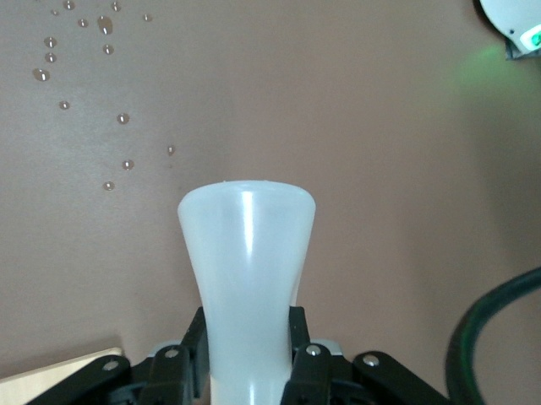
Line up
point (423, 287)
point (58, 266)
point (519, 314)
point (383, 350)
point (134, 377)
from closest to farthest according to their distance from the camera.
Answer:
point (134, 377) < point (58, 266) < point (383, 350) < point (423, 287) < point (519, 314)

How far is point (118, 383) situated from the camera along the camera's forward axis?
0.104 m

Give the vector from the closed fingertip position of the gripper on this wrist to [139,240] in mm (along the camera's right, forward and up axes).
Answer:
(-114, 142, 25)

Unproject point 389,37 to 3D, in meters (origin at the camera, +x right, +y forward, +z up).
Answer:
(0.158, 0.438, 0.225)

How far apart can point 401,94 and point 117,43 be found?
1.133ft

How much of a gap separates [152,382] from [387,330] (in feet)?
1.128

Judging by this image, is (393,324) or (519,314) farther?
(519,314)

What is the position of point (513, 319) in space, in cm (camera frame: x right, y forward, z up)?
(33.2, 44.6, -15.9)

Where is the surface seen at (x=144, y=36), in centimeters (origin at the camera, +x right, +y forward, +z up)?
(-13.2, 33.3, 17.2)

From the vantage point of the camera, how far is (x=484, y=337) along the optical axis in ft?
1.388

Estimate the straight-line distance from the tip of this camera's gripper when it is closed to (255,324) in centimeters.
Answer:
3.7

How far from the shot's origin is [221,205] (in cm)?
13.8

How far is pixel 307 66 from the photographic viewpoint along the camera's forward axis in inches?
15.37

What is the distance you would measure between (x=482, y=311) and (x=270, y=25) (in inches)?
17.44

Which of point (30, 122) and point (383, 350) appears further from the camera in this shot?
point (383, 350)

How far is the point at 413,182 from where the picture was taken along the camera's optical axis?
0.421m

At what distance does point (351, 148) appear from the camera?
15.58 inches

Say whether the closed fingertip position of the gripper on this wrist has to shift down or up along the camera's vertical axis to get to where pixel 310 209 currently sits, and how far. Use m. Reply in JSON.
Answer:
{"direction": "up", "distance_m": 0.057}

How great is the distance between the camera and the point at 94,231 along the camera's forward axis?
0.968 ft

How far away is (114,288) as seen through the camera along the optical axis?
29.4cm

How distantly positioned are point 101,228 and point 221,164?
0.129 m

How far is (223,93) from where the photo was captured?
0.352 meters

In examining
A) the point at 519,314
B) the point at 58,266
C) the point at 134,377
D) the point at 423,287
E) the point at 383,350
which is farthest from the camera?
the point at 519,314

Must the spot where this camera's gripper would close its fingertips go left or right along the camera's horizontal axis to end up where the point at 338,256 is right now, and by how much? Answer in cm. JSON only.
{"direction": "right", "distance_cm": 8.6}

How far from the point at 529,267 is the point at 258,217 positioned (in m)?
0.509

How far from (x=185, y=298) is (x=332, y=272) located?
161mm
